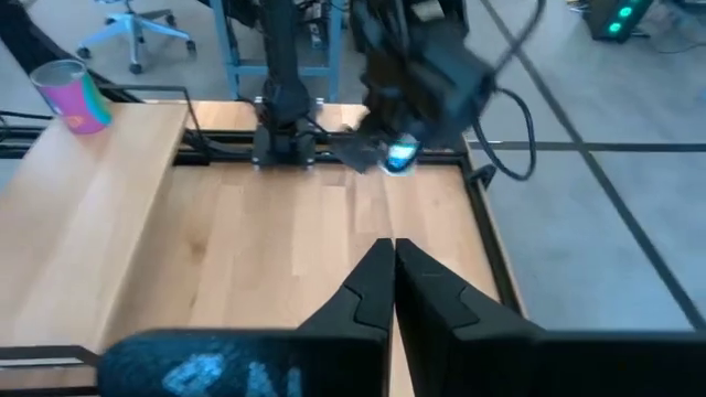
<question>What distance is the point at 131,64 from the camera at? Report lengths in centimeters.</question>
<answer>Its depth is about 224.8 cm.</answer>
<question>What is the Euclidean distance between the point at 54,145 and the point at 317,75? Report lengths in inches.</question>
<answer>Just about 69.8 in.</answer>
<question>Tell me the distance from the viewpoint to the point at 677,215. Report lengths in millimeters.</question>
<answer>Close to 1856 mm.</answer>
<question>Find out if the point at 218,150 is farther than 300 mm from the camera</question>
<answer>Yes.</answer>
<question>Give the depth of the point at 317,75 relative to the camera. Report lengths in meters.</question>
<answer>That's 2.154 m.</answer>
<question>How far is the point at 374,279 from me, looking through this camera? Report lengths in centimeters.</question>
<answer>Around 7.6 cm.</answer>
